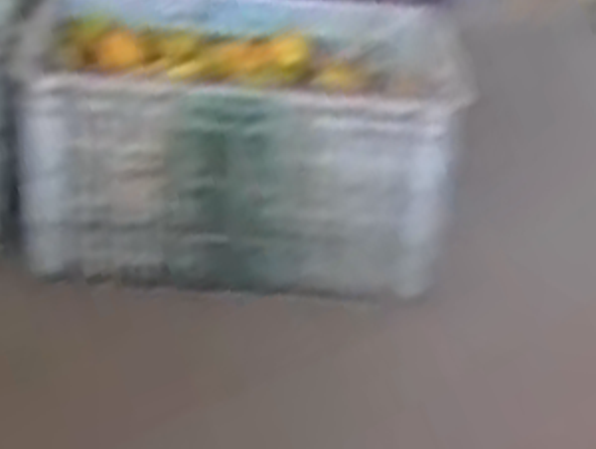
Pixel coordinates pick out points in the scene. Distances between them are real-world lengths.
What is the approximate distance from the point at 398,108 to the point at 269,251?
23.0 centimetres

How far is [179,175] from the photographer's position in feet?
5.748

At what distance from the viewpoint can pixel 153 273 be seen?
179.2 cm

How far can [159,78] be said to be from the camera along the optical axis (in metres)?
1.775

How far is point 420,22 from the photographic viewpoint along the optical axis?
2.060 metres

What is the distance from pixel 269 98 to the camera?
180.2 cm

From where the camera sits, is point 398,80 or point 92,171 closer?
point 92,171

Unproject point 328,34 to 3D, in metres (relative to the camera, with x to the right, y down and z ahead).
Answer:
(0.041, -0.252, 2.005)

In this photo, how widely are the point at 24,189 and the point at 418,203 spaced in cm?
47.5

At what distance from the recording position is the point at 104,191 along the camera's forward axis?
175.2 cm

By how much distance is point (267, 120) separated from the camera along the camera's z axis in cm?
178.0

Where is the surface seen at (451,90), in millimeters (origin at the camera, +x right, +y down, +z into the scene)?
(187, -162, 1817)

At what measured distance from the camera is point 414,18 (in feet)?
6.773

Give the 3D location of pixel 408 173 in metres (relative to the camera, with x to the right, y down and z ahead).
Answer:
(0.131, -0.060, 1.770)

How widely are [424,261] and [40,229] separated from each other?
466mm

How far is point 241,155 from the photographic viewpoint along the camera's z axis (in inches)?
69.29

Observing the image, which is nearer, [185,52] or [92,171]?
[92,171]

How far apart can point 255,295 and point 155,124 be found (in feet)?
0.781

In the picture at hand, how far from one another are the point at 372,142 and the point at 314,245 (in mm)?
140

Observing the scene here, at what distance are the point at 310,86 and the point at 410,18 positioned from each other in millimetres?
290
